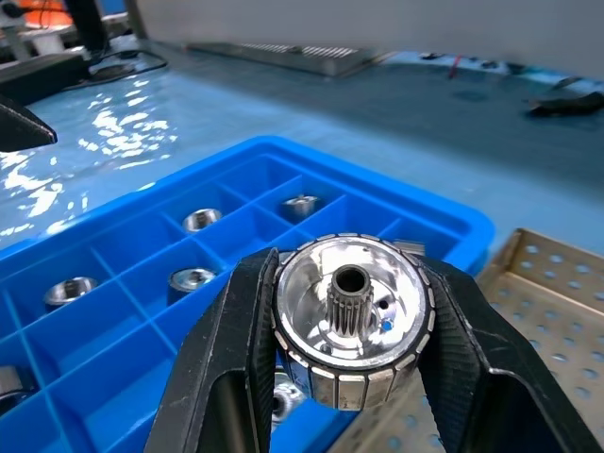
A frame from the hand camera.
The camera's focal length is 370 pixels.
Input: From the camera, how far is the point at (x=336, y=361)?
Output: 7.1 centimetres
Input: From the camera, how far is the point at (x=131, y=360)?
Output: 19.6 centimetres
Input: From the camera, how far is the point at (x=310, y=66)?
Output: 72.2 centimetres
